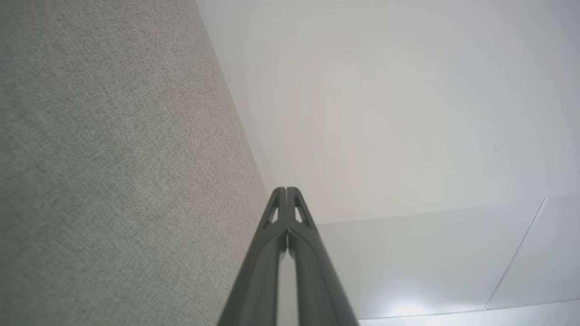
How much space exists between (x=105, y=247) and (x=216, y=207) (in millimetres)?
126

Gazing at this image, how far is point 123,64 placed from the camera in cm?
17.0

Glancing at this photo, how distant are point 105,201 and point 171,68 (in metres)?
0.149

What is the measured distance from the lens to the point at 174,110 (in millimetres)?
218

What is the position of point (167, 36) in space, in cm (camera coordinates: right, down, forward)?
(-12.6, -12.7, 23.4)

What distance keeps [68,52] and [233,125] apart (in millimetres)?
236

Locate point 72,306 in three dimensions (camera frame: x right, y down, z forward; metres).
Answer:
(-0.117, 0.083, 0.114)

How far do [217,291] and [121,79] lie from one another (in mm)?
220

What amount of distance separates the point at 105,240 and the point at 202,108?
17.4cm

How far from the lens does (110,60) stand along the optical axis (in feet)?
0.523

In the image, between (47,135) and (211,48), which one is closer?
(47,135)

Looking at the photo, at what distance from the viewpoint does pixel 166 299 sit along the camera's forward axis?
6.80 inches

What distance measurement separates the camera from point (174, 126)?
21.3 centimetres

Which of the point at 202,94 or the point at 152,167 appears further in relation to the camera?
the point at 202,94

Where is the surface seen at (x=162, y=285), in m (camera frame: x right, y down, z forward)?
(-0.097, 0.102, 0.171)

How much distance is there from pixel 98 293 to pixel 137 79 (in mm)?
156

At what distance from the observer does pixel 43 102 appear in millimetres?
116

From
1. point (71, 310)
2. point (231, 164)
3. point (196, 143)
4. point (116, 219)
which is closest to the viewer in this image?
point (71, 310)

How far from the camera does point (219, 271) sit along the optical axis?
0.244 metres

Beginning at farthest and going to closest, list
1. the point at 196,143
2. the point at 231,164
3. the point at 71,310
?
the point at 231,164
the point at 196,143
the point at 71,310

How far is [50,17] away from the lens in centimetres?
12.3

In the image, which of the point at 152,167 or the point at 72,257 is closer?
the point at 72,257

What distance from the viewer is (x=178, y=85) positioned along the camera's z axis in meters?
0.233
